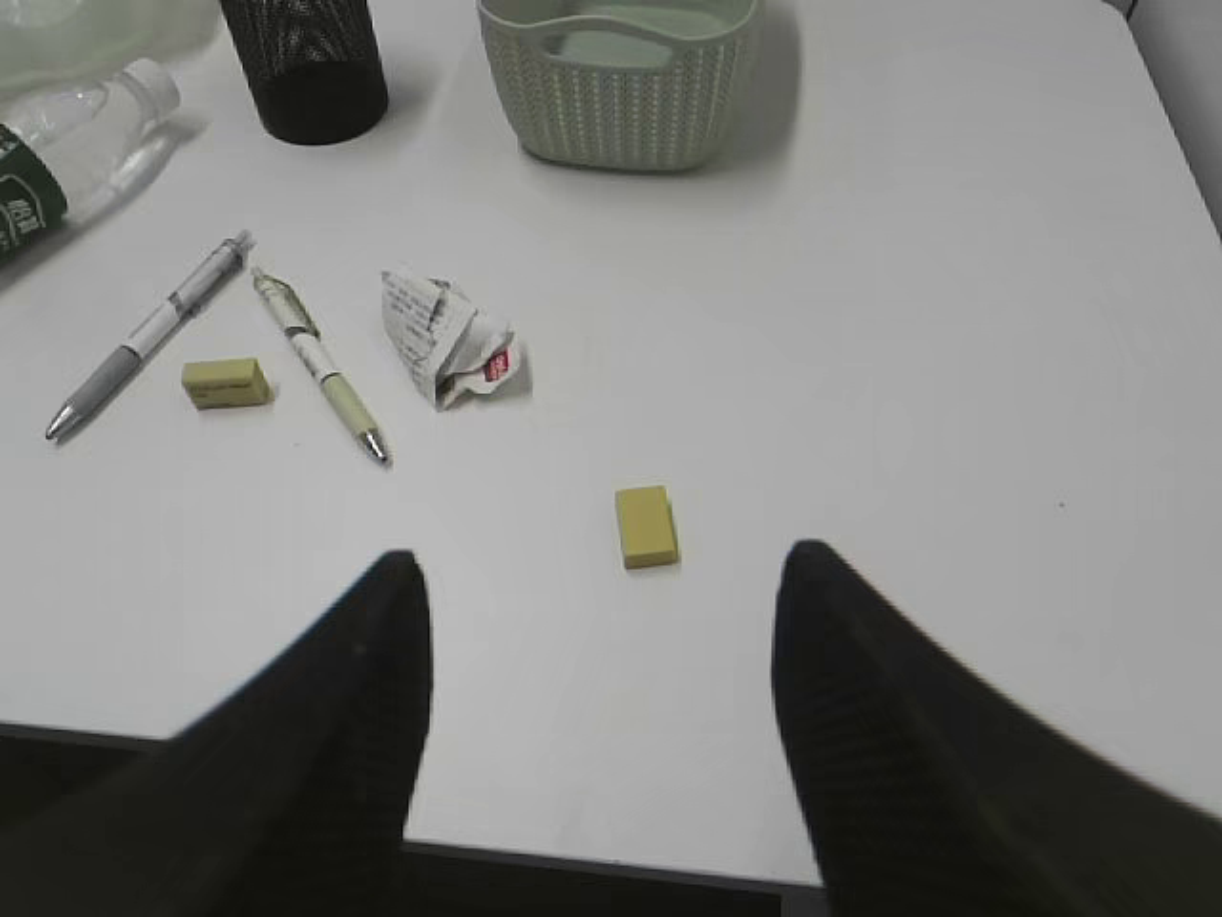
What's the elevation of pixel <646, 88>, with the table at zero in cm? 6.0 cm
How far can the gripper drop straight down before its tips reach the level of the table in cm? 22.4 cm
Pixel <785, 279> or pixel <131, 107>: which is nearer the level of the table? pixel <785, 279>
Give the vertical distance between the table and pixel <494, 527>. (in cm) 0.0 cm
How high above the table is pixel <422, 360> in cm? 1.6 cm
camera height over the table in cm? 33.6 cm
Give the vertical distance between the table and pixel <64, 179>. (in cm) 2.3 cm
